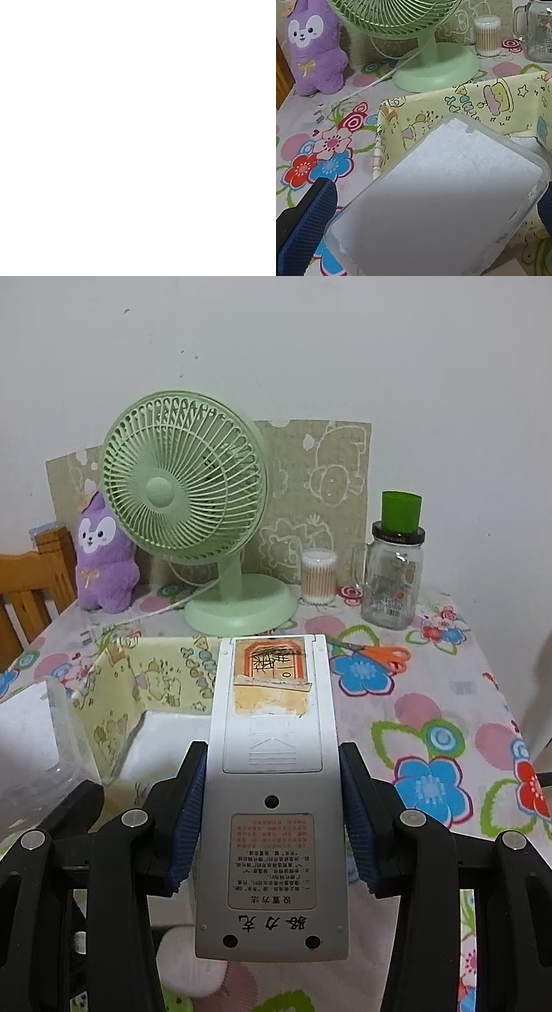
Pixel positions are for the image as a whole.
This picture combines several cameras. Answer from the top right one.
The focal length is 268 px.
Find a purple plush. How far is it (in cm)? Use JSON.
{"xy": [314, 42], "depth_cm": 48.0}
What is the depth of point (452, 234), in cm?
8.8
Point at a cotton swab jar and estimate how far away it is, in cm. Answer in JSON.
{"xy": [488, 36], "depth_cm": 52.1}
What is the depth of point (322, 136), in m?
0.42
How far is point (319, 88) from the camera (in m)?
0.52
